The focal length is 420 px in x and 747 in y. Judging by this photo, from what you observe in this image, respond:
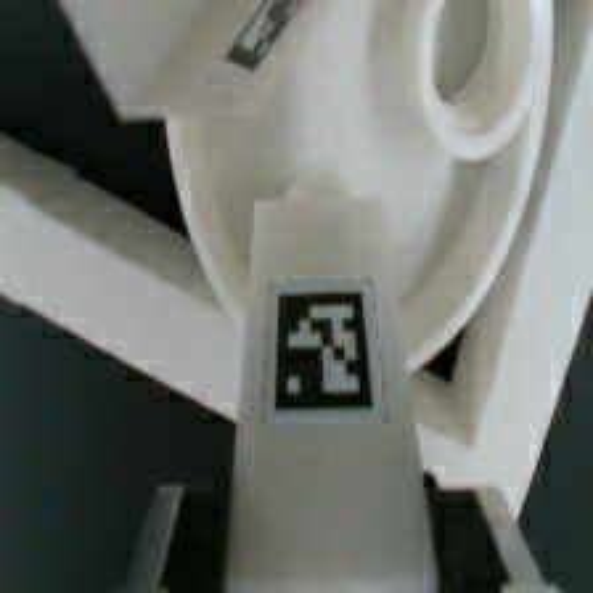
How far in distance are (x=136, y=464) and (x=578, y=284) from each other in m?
0.169

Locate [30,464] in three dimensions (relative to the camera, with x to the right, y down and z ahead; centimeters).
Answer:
(-12.1, 4.3, 18.7)

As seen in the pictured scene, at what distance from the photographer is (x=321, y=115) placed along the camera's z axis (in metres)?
0.140

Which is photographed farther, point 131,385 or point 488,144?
point 131,385

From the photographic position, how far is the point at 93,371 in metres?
0.176

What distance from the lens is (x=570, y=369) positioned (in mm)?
157

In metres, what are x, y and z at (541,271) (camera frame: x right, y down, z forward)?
(0.070, -0.003, 0.123)

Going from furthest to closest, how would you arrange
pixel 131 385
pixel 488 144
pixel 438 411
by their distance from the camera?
1. pixel 131 385
2. pixel 438 411
3. pixel 488 144

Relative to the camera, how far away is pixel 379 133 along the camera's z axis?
13.9 cm

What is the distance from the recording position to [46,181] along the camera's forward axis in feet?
0.487

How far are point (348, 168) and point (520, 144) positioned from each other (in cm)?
5.2

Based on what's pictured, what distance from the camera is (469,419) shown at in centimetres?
13.9

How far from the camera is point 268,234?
0.318 feet

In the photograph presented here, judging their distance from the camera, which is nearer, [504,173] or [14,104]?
[504,173]

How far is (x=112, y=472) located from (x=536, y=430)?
166 mm

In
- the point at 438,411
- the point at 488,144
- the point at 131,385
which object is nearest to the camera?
the point at 488,144

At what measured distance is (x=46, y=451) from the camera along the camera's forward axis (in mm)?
185

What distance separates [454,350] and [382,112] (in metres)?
0.060

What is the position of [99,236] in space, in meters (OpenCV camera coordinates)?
(-0.066, -0.010, 0.138)

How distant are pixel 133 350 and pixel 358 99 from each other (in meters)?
0.088

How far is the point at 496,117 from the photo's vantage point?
4.73 inches

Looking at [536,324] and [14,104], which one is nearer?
[536,324]

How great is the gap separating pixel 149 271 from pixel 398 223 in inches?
3.28
